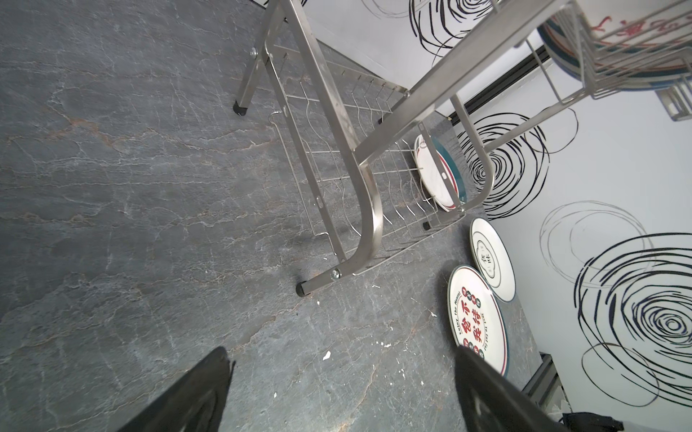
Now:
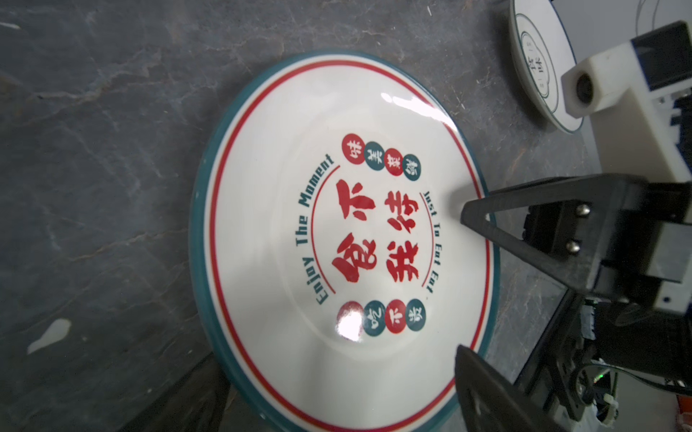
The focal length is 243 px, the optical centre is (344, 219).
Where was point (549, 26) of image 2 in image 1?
[492, 237]
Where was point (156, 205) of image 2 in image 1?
[348, 317]
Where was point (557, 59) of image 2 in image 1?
[499, 255]
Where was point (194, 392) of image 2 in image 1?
on the gripper
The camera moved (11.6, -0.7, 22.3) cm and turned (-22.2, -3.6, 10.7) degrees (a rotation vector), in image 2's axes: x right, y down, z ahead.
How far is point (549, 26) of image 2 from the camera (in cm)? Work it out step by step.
Same point in image 1: (492, 237)
Lens distortion: small, but non-square pixels can throw off triangulation
Estimated depth: about 36.0 cm
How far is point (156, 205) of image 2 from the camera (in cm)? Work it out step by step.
Same point in image 1: (348, 317)
Lens distortion: small
Corrected for the turn = (348, 317) rotated by (22.2, 3.6, -10.7) degrees = (371, 215)
Shift in x = 371 - 156 = 215 px
Pixels from centre = 371 - 344 = 27 px
Depth = (focal length * move right - pixels from centre * move ahead) / shift = (243 * 11.6 - 27 * 22.3) / 215 = (2818.8 - 602.1) / 215 = 2216.7 / 215 = 10.3 cm
